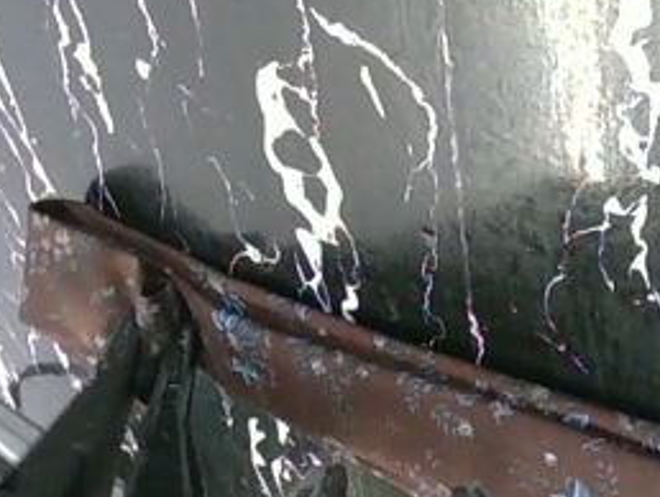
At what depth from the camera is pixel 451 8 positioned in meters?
0.19

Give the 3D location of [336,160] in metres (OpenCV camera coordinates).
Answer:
(0.002, -0.020, 0.233)

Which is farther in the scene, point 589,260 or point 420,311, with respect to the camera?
point 420,311

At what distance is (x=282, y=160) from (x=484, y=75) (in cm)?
7.3

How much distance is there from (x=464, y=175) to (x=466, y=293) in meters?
0.03

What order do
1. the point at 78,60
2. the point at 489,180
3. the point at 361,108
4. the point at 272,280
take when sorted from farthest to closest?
the point at 78,60
the point at 272,280
the point at 361,108
the point at 489,180

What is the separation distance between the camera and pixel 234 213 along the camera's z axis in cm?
27.7

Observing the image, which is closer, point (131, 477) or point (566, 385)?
point (566, 385)

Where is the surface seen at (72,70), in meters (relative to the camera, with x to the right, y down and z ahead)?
(-0.076, -0.052, 0.314)

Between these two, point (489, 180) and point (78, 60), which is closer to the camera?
point (489, 180)

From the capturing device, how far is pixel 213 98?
262 mm

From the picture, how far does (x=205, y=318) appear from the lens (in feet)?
0.97

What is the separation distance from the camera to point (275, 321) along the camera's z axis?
0.898ft

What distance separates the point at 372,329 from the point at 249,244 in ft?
0.16

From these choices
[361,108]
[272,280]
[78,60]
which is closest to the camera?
[361,108]

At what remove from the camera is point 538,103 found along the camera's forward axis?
0.597 ft

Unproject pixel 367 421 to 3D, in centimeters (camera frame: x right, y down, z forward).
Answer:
(1.0, 4.4, 25.5)

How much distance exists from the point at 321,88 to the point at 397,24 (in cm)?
3.1

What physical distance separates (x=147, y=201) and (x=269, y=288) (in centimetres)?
5.7

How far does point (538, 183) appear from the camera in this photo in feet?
0.62

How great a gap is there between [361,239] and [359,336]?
26mm

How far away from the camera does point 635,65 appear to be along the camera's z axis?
6.42 inches

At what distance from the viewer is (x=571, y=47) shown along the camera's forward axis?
0.563 feet
